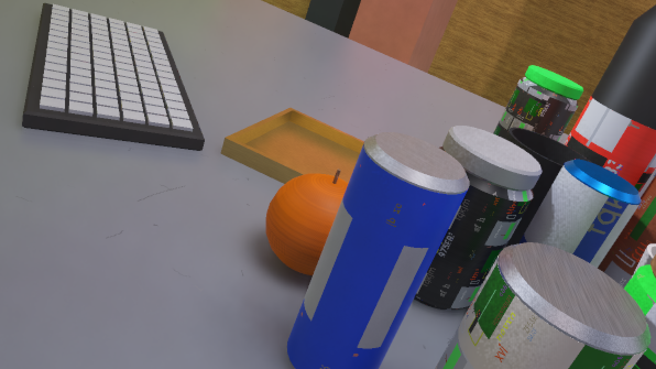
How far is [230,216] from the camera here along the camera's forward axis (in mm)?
398

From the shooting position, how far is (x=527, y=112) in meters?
0.615

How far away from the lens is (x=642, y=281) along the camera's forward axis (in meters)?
0.225

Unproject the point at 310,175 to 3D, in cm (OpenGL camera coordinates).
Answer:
(-1.0, 0.5, -35.4)

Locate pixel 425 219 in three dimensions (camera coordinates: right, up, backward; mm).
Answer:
(43, -16, -227)

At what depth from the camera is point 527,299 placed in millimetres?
186

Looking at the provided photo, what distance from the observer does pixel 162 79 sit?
1.795ft

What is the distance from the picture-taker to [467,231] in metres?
0.340

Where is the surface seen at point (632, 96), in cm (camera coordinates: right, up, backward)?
(27.6, 8.0, -45.2)

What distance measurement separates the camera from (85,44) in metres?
0.562

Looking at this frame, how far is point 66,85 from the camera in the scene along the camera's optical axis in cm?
47.2

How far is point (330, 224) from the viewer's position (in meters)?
0.327
